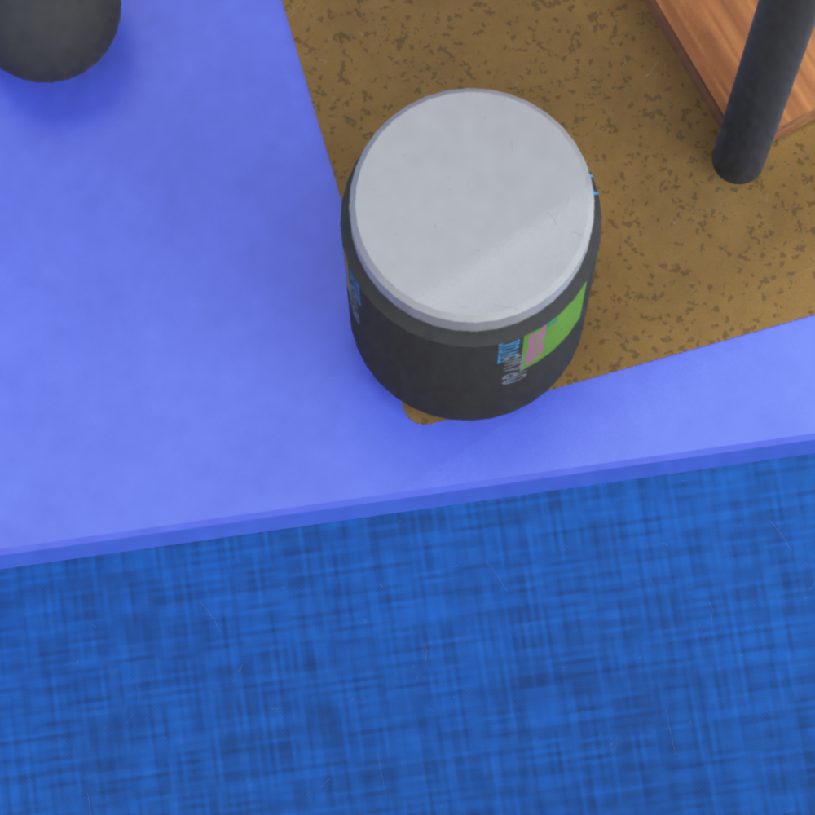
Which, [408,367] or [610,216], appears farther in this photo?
[610,216]

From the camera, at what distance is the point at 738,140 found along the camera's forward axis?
102.3 cm

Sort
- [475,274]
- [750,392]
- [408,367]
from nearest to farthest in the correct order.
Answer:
[475,274]
[408,367]
[750,392]

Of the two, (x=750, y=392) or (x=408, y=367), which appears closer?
(x=408, y=367)

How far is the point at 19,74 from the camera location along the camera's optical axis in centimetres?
105.2

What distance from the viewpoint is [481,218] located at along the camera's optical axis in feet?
3.045

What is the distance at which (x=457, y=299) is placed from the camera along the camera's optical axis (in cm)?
92.2

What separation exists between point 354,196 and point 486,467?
0.502 feet

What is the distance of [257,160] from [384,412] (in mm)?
108

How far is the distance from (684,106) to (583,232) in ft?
0.545

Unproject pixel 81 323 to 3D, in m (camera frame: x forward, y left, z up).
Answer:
(1.059, 0.121, 0.031)

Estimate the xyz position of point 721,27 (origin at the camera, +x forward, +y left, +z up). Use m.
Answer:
(1.066, -0.117, 0.142)

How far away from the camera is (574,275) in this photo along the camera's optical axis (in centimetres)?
93.5

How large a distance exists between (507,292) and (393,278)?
3.7 cm

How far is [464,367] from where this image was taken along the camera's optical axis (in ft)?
3.171

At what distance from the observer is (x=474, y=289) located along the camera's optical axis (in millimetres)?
923

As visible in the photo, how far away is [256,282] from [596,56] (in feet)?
0.508

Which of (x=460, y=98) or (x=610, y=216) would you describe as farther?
(x=610, y=216)

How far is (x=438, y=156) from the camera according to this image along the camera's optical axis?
0.933 metres

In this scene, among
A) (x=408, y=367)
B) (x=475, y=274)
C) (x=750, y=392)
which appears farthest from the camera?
(x=750, y=392)

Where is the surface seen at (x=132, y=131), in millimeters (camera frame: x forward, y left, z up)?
(1076, 103, 104)

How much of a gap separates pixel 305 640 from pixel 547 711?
6.76 inches

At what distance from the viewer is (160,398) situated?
1052 millimetres
